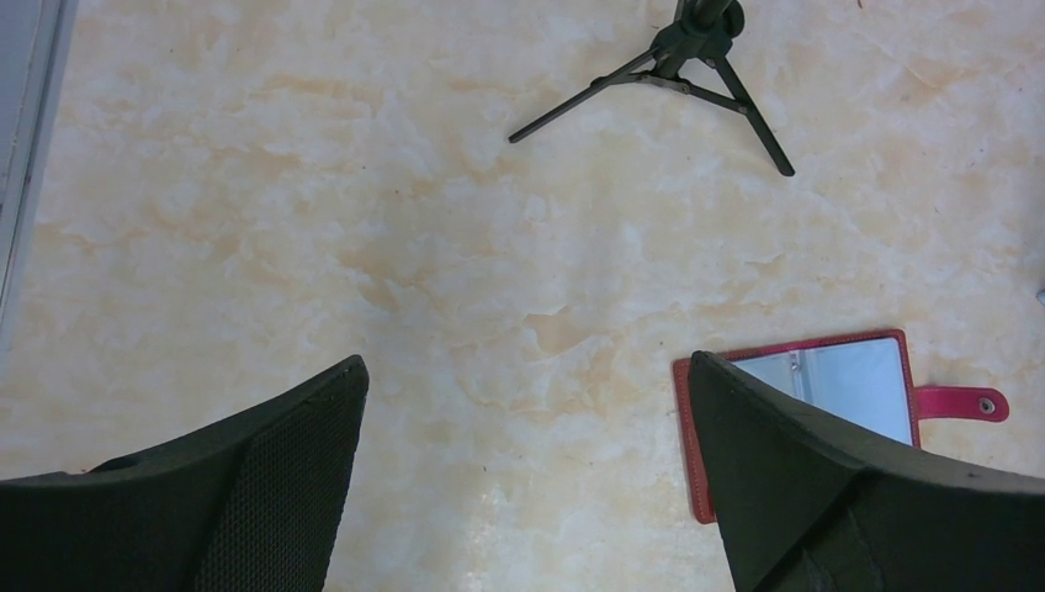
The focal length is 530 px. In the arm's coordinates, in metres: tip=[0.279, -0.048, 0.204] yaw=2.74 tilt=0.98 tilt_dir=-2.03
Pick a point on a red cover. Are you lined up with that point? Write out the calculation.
Red cover: at (934, 401)
Spot straight below the gripper: (505, 358)
Gap right in the picture ≈ 0.284 m
Gap up in the picture ≈ -0.030 m
Picture right, in the arm's axes = (cos(yaw), sin(yaw)) = (cos(2.74), sin(2.74)) = (-0.920, 0.391)
Picture up, in the arm's axes = (-sin(yaw), cos(yaw)) = (-0.391, -0.920)
Move = gap right * picture right + gap up * picture up = 0.284 * (-0.920, 0.391) + (-0.030) * (-0.391, -0.920) = (-0.250, 0.139) m
Target = tip + move = (0.279, -0.048) + (-0.250, 0.139) = (0.029, 0.091) m
Length of the move = sqrt((-0.250)^2 + 0.139^2) = 0.286 m
Lined up (within 0.02 m)? 0.286 >= 0.02, so no
